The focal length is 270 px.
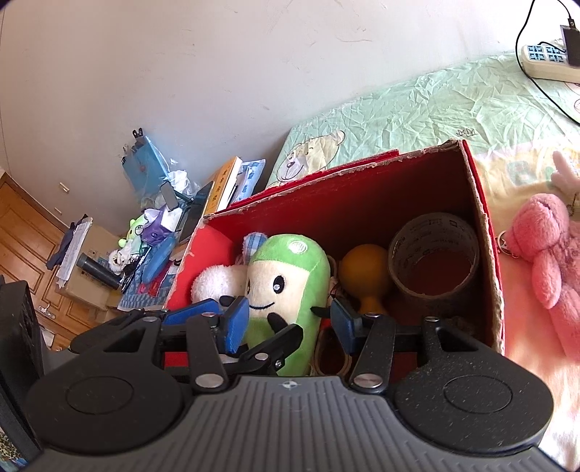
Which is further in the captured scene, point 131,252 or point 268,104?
point 131,252

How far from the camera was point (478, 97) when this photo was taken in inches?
12.78

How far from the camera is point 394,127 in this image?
41.3cm

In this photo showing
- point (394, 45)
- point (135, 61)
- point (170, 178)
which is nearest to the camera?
point (394, 45)

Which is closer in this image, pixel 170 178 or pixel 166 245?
pixel 166 245

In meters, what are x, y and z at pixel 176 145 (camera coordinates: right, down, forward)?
(-0.375, -0.293, 0.792)

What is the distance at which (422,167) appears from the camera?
18.0 centimetres

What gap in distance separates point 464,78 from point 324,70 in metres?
0.298

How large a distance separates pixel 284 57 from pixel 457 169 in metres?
0.495

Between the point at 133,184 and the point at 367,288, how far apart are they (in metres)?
0.972

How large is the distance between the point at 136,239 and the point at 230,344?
0.949 meters

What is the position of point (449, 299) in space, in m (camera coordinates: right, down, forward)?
(0.115, 0.046, 0.170)

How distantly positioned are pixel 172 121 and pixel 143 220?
1.335 feet

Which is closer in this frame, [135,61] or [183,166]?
[135,61]

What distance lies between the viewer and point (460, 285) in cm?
16.4

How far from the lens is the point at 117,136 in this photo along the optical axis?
2.603 ft

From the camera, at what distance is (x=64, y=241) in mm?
1016

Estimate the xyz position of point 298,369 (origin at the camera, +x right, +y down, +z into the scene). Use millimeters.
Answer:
(6, 107, 198)

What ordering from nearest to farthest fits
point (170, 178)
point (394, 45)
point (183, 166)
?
point (394, 45), point (170, 178), point (183, 166)

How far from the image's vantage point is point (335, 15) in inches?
15.58

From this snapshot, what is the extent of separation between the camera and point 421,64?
1.417 feet

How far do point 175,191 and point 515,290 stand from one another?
0.819 m

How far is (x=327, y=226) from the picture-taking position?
26.7 cm
